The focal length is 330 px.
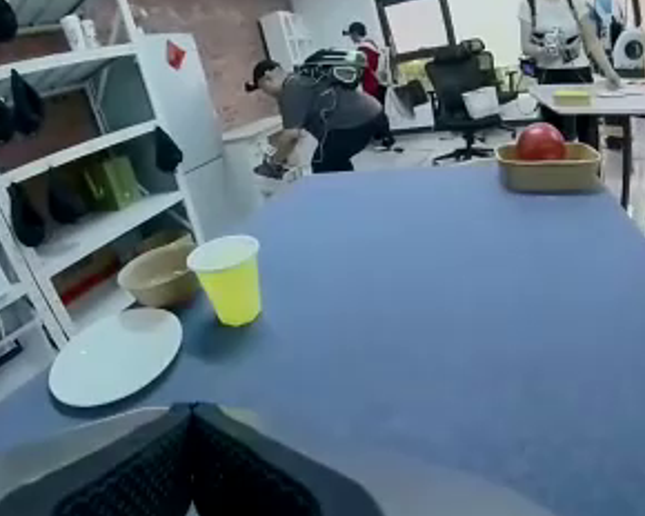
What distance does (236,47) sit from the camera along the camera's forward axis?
314.9cm

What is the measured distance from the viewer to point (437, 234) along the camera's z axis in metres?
0.48

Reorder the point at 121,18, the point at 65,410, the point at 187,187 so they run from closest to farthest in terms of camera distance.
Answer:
the point at 65,410, the point at 121,18, the point at 187,187

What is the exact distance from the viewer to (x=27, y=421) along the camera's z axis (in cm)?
22.8

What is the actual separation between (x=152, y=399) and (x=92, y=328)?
0.15 m

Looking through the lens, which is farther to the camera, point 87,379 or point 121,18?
point 121,18

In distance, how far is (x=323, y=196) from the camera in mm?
689

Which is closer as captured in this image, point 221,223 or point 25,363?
point 25,363

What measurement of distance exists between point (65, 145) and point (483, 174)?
2.12 meters

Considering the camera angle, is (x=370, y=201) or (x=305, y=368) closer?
(x=305, y=368)

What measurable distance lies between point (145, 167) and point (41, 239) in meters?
0.91

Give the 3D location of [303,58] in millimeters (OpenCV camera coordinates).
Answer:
(-99, -2431, 3846)

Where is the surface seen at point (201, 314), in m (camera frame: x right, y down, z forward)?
(-0.139, 0.069, 0.377)

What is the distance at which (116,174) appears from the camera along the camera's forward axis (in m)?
1.59

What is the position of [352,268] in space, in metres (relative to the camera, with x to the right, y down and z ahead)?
(0.038, 0.012, 0.439)

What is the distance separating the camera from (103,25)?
5.758ft

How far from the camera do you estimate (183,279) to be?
1.198ft

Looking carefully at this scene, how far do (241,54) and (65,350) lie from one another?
3749 mm

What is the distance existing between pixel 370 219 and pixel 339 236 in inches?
2.78

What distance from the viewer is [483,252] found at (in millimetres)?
424

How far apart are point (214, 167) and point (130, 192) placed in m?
0.60

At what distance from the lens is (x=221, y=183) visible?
2143 mm

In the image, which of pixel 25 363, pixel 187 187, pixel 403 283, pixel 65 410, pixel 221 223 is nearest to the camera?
pixel 65 410
